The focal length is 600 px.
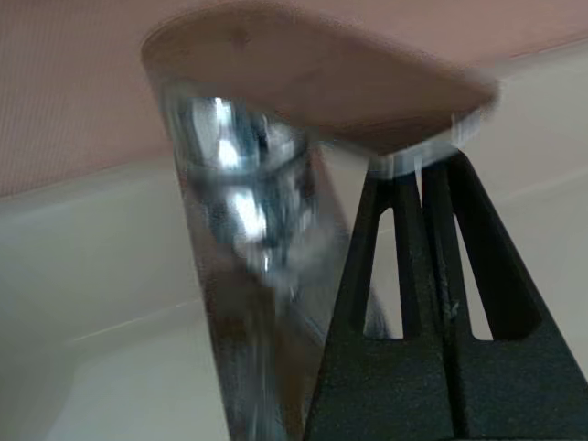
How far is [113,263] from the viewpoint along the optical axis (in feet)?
0.95

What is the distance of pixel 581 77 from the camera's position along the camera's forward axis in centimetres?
27.9

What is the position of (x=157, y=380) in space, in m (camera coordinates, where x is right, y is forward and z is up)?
(-0.065, 0.301, -0.077)

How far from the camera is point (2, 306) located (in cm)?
28.6

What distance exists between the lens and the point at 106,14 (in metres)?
0.22

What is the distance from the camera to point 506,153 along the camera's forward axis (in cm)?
29.6

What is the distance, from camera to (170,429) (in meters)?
0.28

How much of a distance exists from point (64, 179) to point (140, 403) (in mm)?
111

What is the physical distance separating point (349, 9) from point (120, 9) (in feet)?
0.30

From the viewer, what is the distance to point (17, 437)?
0.29 meters

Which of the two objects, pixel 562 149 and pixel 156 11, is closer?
pixel 156 11

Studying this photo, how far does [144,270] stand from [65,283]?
0.114 feet

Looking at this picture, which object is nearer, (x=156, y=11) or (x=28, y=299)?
(x=156, y=11)

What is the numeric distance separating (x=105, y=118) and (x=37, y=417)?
0.484ft

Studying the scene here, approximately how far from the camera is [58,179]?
0.27m

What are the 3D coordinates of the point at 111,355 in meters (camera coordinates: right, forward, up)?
(-0.090, 0.315, -0.067)

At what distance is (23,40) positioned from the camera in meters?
0.22

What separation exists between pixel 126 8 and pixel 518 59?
183mm

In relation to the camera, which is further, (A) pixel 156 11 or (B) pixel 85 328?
(B) pixel 85 328

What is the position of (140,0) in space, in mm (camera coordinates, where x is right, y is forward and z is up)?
(-56, 224, 82)

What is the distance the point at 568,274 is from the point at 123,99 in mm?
220
